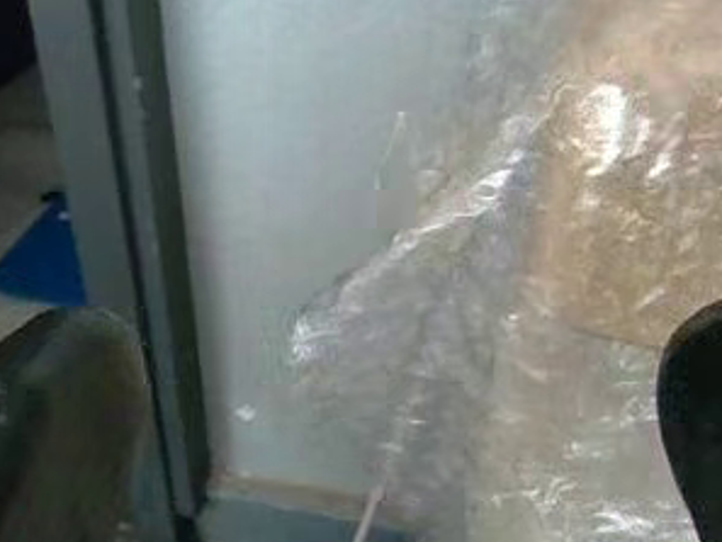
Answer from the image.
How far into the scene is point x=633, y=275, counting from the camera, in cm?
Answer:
15 cm
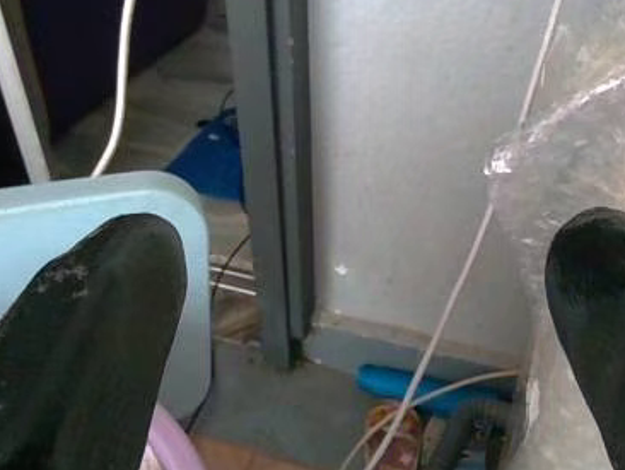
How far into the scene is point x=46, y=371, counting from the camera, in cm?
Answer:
6 cm
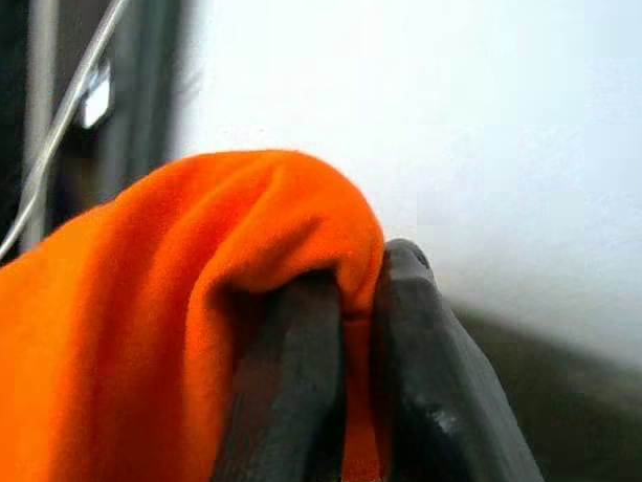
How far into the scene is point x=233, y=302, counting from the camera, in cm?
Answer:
7 cm
